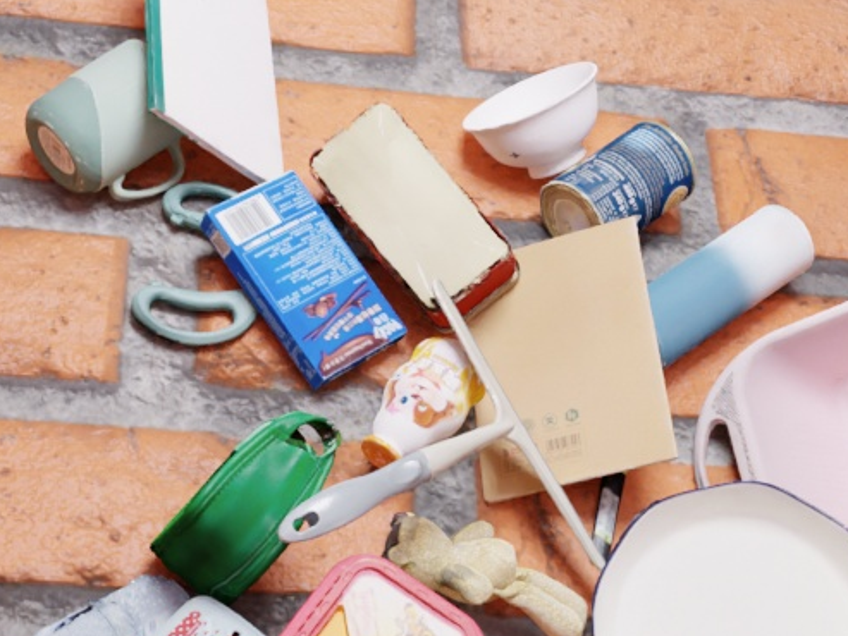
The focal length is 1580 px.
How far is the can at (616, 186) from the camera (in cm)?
128.1
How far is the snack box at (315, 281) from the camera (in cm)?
119.6
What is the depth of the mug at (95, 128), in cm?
121.7
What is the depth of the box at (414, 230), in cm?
121.3
